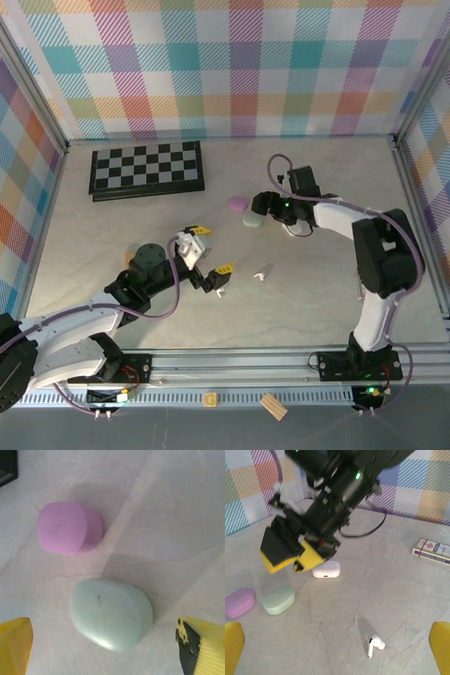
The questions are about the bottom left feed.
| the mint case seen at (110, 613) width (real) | 4 centimeters |
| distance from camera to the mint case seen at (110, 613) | 13 centimeters |
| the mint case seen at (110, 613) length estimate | 6 centimeters |
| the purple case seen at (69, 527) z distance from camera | 15 centimeters |
